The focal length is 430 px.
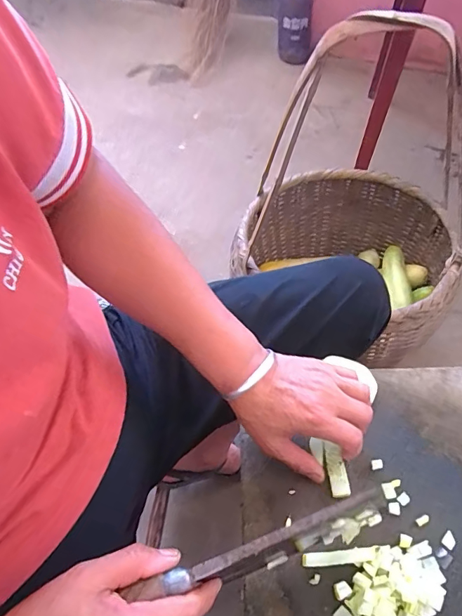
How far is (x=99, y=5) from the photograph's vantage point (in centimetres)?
198.2

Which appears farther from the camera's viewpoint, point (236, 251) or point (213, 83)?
point (213, 83)

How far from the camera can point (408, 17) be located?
19.31 inches

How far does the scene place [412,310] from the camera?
0.621m

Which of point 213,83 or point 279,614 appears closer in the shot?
point 279,614

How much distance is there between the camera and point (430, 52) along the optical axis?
1.545 meters

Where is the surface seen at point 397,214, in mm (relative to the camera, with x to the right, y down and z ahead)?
(354, -191, 891)

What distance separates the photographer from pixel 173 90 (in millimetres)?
1647

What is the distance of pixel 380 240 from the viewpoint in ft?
3.088

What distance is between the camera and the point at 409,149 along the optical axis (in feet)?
4.552

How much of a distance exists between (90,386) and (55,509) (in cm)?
9.6

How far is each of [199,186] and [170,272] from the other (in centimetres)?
117.5

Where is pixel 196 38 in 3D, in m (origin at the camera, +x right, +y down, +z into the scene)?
(-0.102, -0.951, 1.715)

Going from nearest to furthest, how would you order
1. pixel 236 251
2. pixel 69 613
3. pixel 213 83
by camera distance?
1. pixel 69 613
2. pixel 236 251
3. pixel 213 83

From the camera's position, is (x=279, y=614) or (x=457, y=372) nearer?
(x=279, y=614)

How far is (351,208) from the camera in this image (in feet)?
3.096

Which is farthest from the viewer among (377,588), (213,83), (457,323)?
(213,83)

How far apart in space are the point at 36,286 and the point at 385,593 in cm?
35.4

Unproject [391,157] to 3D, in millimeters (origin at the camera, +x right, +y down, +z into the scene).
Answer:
(531, -480, 1409)

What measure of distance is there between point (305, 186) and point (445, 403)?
1.919 ft

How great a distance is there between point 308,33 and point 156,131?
2.211ft

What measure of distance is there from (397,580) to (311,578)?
7.4 cm

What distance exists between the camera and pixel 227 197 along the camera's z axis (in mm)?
1449
